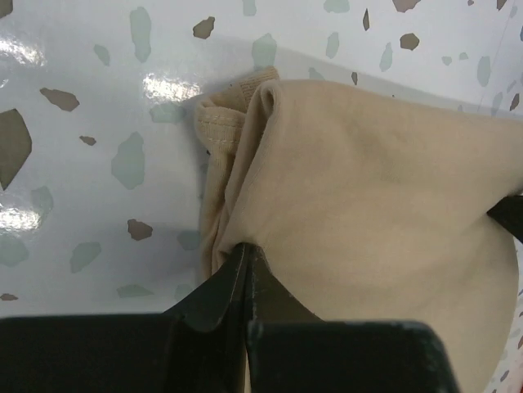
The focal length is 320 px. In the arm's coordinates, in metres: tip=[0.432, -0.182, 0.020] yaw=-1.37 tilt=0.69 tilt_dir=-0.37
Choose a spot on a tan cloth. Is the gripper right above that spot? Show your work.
Tan cloth: pixel (364, 191)
Spot straight below the gripper: (241, 243)
Offset right in the image: about 0.062 m
Offset up in the image: about 0.023 m
Image right, in the arm's axes = (cos(yaw), sin(yaw)) = (cos(-1.37), sin(-1.37)) = (0.199, -0.980)
Image up, in the arm's axes = (-sin(yaw), cos(yaw)) = (0.980, 0.199)
Move = offset right * image right + offset up * image up = 0.062 * (0.199, -0.980) + 0.023 * (0.980, 0.199) = (0.035, -0.056) m
Target = tip + move = (0.432, -0.182) + (0.035, -0.056) = (0.467, -0.238) m
Length of the move = sqrt(0.035^2 + (-0.056)^2) = 0.066 m
Lined up (within 0.02 m)? 0.066 >= 0.02, so no
